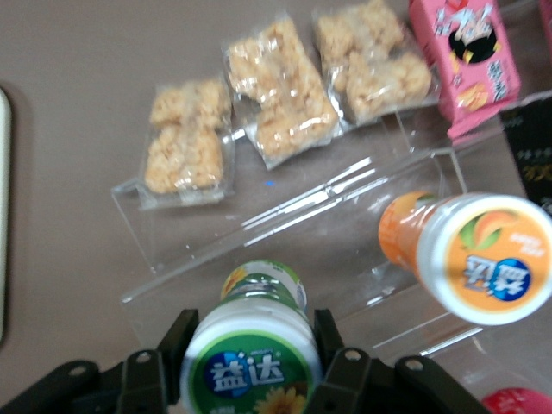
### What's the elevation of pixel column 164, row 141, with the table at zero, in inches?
1.7 inches

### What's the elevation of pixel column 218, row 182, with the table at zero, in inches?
2.2 inches

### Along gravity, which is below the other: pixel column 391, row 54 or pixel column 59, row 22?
Pixel column 59, row 22

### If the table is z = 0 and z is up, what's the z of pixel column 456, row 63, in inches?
2.6 inches

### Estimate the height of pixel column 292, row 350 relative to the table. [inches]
7.2 inches

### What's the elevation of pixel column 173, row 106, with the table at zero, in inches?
1.2 inches

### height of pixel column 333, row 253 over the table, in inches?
0.0 inches

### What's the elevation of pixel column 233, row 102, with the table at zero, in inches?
0.8 inches

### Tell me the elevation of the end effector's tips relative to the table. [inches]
5.9 inches

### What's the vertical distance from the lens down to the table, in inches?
11.9 inches

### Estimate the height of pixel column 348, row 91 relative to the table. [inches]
1.8 inches

